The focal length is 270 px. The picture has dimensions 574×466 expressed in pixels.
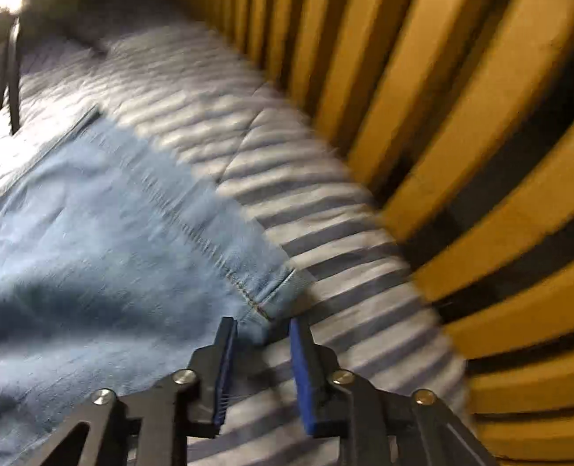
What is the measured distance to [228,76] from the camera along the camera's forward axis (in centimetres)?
26.7

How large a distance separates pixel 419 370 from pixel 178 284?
158 mm

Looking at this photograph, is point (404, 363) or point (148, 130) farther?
point (148, 130)

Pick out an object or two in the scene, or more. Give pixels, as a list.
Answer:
- yellow slatted headboard (439, 103)
- tripod (11, 80)

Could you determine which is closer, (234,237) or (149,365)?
(149,365)

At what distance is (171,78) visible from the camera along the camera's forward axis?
10.02 inches

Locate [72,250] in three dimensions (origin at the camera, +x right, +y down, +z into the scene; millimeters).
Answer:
(-131, 8, 130)

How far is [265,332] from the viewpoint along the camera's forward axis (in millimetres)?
139

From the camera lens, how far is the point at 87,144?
7.18 inches

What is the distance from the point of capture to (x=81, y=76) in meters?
0.253

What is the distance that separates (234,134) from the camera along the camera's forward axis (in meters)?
0.214

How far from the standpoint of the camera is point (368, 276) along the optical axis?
170 mm

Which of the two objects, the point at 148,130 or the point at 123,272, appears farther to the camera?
the point at 148,130

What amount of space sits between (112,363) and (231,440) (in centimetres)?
7.5

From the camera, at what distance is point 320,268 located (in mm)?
167

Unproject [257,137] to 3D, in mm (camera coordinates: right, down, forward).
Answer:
(-23, -79, 217)

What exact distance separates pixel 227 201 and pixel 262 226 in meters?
0.027

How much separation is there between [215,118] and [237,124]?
0.022 m
